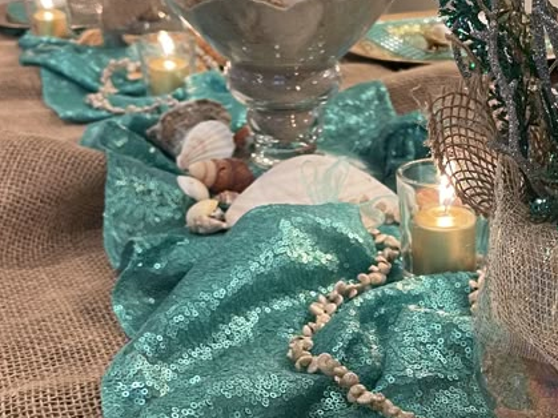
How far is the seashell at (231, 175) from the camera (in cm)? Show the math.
Edges: (208, 181), (253, 181)
True span ≈ 4.1 cm
Span in pixels = 253 − 208 = 45 px
Focal length ≈ 1010 px
Distance = focal length × true span ÷ span in pixels = 1010 × 4.1 ÷ 45 = 92.0 cm
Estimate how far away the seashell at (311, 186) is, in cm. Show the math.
Edges: (229, 206), (397, 203)
True span ≈ 14.8 cm
Span in pixels = √((397 − 229)² + (206 − 203)²) = 168 px
Distance = focal length × true span ÷ span in pixels = 1010 × 14.8 ÷ 168 = 89.0 cm
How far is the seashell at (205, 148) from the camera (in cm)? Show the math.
Edges: (176, 159), (234, 141)
True span ≈ 5.9 cm
Span in pixels = √((234 − 176)² + (159 − 141)²) = 61 px
Distance = focal length × true span ÷ span in pixels = 1010 × 5.9 ÷ 61 = 97.7 cm
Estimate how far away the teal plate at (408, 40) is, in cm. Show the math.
Edges: (350, 50), (451, 45)
True span ≈ 14.4 cm
Span in pixels = √((451 − 350)² + (50 − 45)²) = 101 px
Distance = focal length × true span ÷ span in pixels = 1010 × 14.4 ÷ 101 = 144.0 cm
